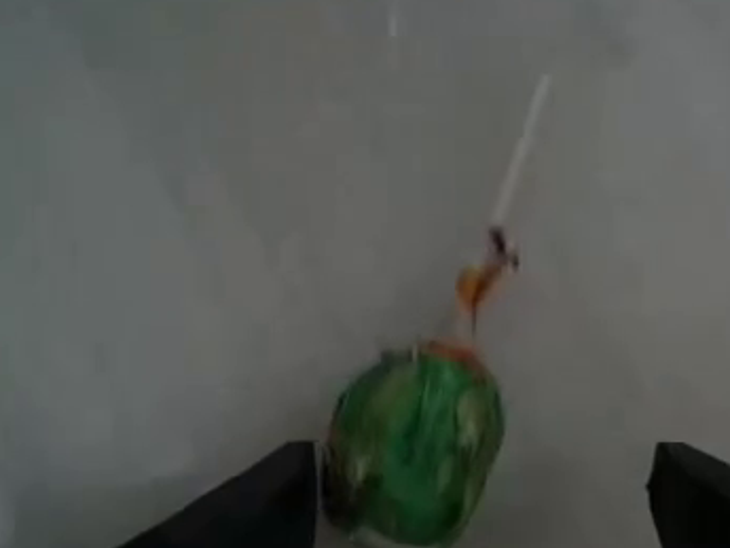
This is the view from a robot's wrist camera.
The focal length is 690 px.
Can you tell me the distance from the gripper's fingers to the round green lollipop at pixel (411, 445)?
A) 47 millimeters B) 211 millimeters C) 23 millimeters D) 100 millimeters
C) 23 millimeters
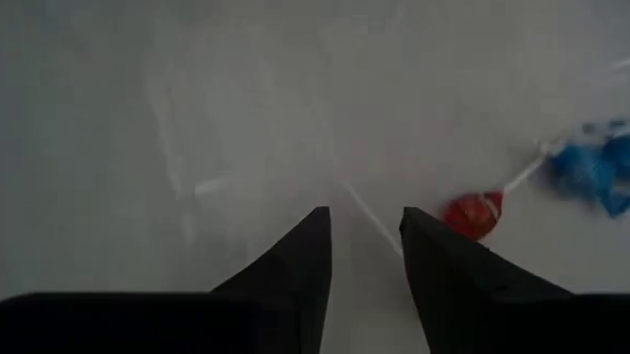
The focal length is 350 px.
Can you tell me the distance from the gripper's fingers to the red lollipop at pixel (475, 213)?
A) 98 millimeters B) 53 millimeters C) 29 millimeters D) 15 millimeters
B) 53 millimeters
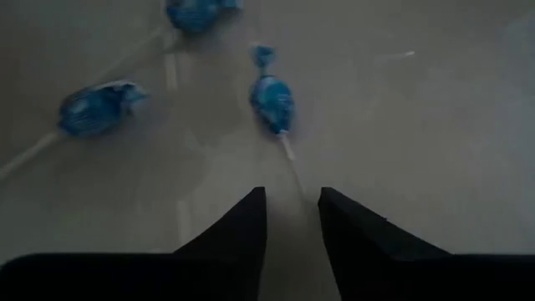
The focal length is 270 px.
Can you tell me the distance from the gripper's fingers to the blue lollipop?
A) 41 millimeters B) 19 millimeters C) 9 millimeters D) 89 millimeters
A) 41 millimeters
